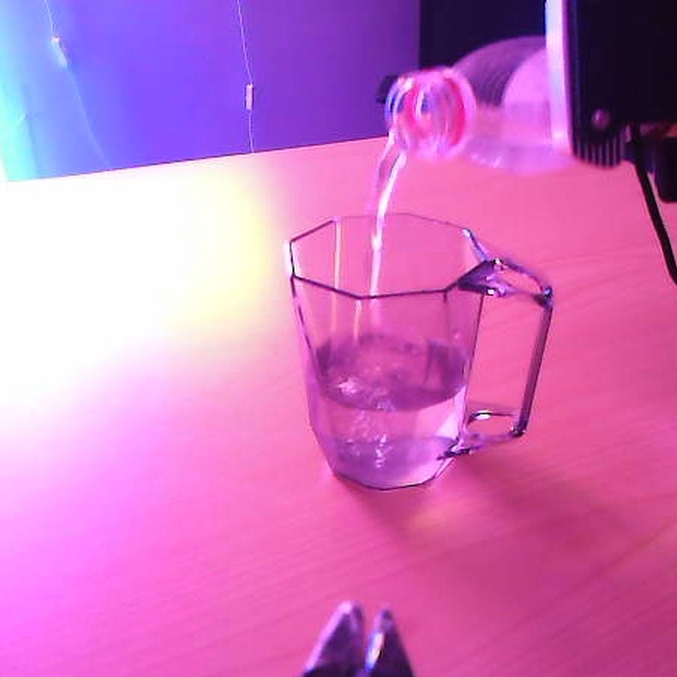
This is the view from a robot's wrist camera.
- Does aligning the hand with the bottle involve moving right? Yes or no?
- Yes
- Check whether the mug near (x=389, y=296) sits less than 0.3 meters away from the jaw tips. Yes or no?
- Yes
